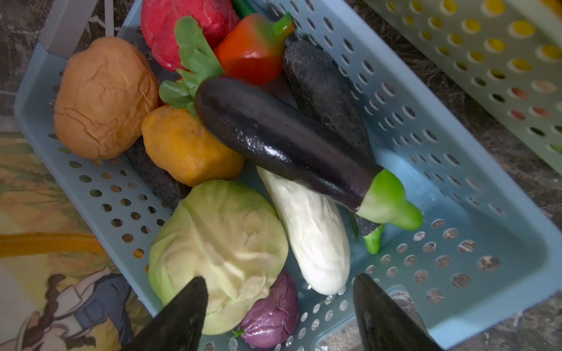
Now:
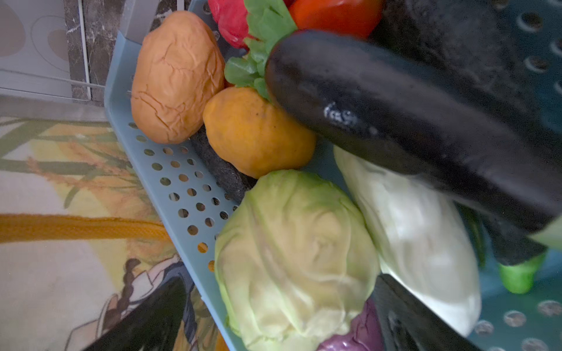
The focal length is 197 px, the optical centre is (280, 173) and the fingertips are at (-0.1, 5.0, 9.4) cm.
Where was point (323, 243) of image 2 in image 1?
[250, 232]
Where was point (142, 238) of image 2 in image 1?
[67, 252]
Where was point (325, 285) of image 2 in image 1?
[252, 261]
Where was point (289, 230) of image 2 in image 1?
[224, 226]
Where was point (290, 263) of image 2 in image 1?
[227, 250]
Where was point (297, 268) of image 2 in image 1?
[232, 252]
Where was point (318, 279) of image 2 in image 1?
[247, 258]
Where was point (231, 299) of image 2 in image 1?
[175, 291]
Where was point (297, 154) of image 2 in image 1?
[226, 167]
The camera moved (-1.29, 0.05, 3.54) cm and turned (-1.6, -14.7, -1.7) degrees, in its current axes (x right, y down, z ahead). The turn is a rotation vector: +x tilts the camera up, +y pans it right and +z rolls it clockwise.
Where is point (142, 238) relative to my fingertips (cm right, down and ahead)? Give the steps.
Match in image 1: (67, 252)
Lens distortion: small
Corrected for the turn = (67, 252) rotated by (1.6, 14.7, 1.7) degrees = (154, 227)
Disparity in x = 154 − 142 = 12 px
Pixels from centre = 154 − 280 = -126 px
Depth = (focal length × move right − pixels from centre × move ahead) ÷ disparity = (197 × (-1.29) − (-126) × 3.54) ÷ 12 = (-254.13 − (-446.04)) ÷ 12 = 191.91 ÷ 12 = 16.0 cm
Right of the camera ≈ -11.3 cm
Down from the camera ≈ 4.9 cm
Offset = (right, down, depth) − fingertips = (-11.3, 4.9, 16.0) − (-0.1, 5.0, 9.4) = (-11.2, -0.1, 6.6) cm
Between the fingers? no
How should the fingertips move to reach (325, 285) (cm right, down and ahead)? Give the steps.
Match in image 1: (252, 261)
Lens distortion: small
Corrected for the turn = (252, 261) rotated by (1.6, 14.7, 1.7) degrees = (300, 254)
Disparity in y = 254 − 285 = -31 px
Pixels from centre = 254 − 173 = 81 px
Depth = (focal length × move down − pixels from centre × move ahead) ÷ disparity = (197 × 0.05 − 81 × 3.54) ÷ (-31) = (9.85 − 286.74) ÷ (-31) = -276.89 ÷ (-31) = 8.9 cm
Right of the camera ≈ 2.0 cm
Down from the camera ≈ 4.8 cm
Offset = (right, down, depth) − fingertips = (2.0, 4.8, 8.9) − (-0.1, 5.0, 9.4) = (2.1, -0.2, -0.5) cm
Between the fingers? maybe
